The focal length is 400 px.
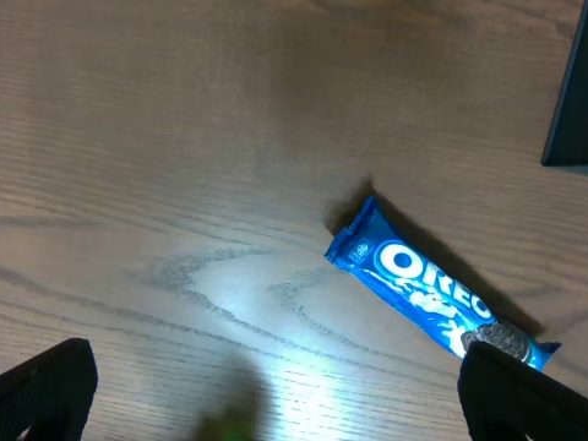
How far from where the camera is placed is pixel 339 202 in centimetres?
30.6

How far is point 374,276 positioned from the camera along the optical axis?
0.903 ft

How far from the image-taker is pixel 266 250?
0.311 metres

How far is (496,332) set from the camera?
27.4 cm

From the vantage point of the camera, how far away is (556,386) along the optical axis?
0.072 metres

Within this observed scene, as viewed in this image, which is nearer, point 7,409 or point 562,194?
point 7,409

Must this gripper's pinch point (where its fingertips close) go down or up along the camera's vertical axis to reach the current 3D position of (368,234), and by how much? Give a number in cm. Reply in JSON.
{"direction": "up", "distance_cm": 2.4}

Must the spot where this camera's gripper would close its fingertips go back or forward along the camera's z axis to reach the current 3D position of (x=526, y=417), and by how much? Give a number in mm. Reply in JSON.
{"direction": "back", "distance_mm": 23}

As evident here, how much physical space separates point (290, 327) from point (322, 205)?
0.101 metres

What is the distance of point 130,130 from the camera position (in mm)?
300

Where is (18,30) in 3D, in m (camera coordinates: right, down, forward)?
(-0.211, -0.146, 0.292)

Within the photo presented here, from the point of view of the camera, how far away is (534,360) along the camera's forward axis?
278 millimetres

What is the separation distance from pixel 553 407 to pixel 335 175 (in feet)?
0.810

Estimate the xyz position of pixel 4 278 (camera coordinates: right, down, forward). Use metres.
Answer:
(-0.240, 0.048, 0.314)

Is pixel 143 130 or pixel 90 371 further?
pixel 143 130

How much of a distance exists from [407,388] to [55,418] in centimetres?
29.5

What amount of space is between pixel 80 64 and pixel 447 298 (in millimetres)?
317

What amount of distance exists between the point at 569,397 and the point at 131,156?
0.301m

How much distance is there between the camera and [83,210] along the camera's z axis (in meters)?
0.308

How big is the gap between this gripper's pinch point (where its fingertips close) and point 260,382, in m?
0.250

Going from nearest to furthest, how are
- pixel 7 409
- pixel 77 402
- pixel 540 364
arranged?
pixel 7 409 → pixel 77 402 → pixel 540 364

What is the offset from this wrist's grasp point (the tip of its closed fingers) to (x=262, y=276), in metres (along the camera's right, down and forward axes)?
(-0.019, 0.010, 0.218)

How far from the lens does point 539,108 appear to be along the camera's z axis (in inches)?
11.72

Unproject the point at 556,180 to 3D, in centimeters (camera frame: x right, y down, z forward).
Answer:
(19.5, -3.0, 30.4)

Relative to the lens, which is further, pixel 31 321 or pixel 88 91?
pixel 31 321

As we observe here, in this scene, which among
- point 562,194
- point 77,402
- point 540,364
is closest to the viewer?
point 77,402

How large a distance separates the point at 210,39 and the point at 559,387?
296 millimetres
